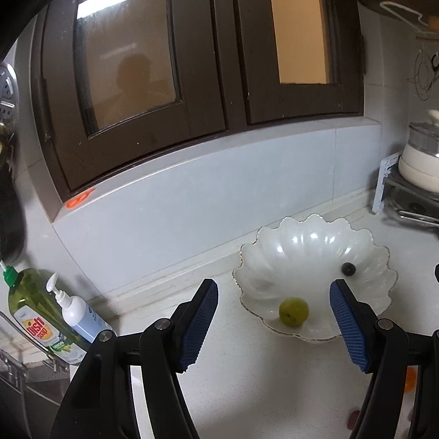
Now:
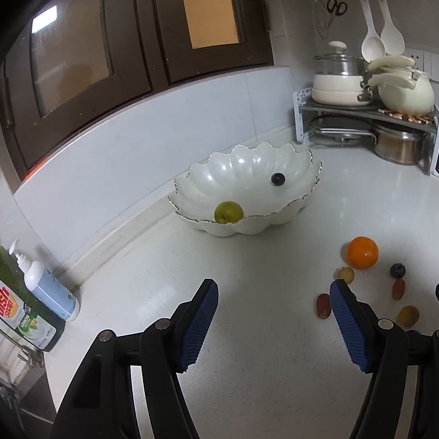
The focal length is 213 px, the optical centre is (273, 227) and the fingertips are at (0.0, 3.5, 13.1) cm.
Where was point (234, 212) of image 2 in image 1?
[300, 312]
